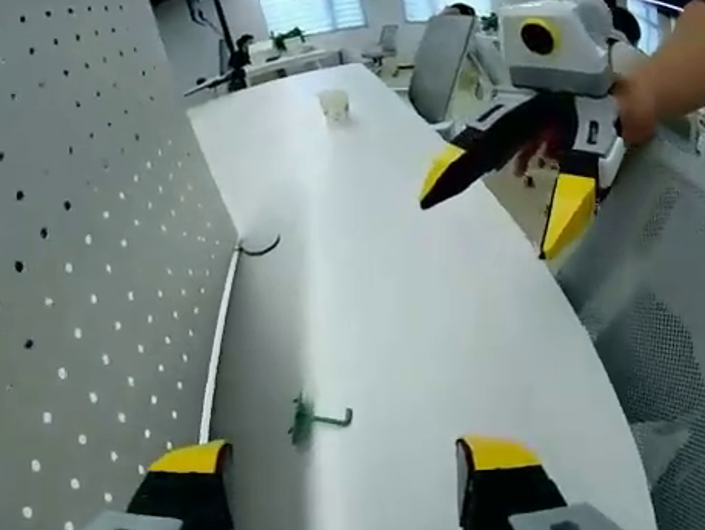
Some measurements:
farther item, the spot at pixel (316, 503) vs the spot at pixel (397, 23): The spot at pixel (397, 23)
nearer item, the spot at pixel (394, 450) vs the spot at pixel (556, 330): The spot at pixel (394, 450)
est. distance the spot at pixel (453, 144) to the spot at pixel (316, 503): 26.3cm
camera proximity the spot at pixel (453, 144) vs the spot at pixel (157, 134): The spot at pixel (453, 144)
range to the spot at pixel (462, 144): 19.4cm
